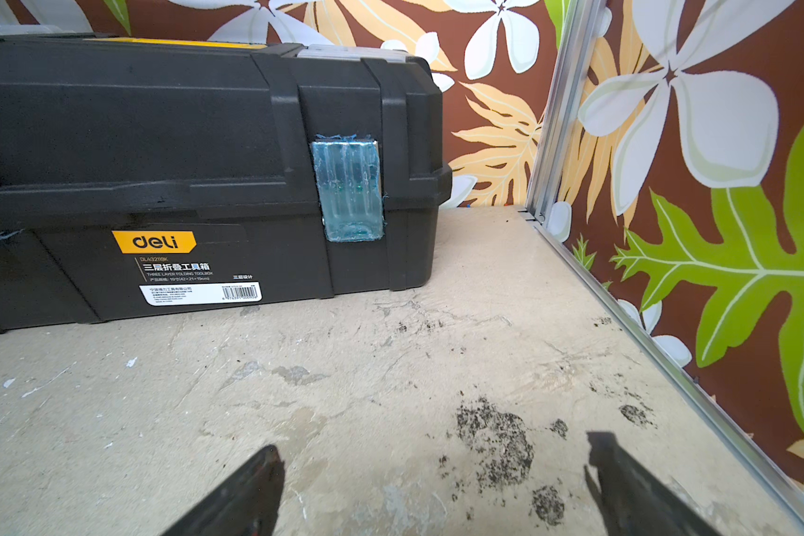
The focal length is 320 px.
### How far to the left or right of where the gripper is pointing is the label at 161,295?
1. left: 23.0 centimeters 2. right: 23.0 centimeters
1

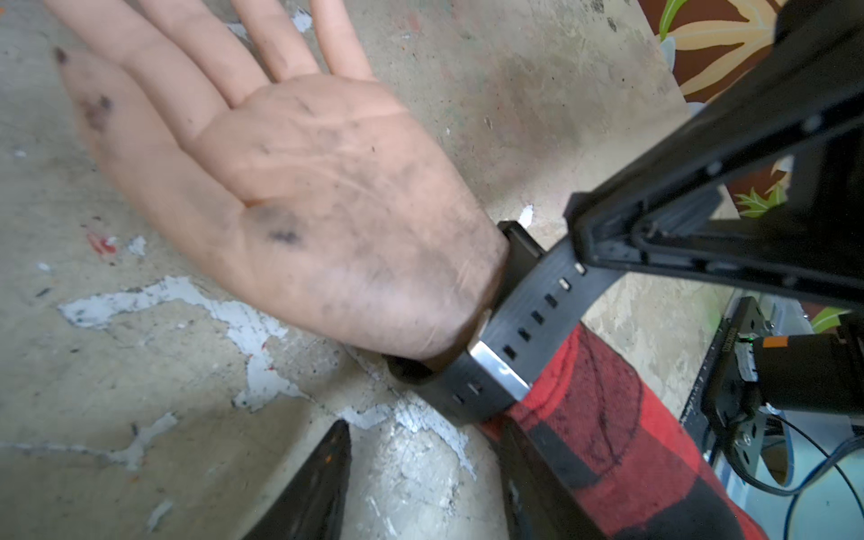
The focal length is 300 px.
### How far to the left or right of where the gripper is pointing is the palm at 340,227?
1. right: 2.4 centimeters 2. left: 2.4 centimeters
2

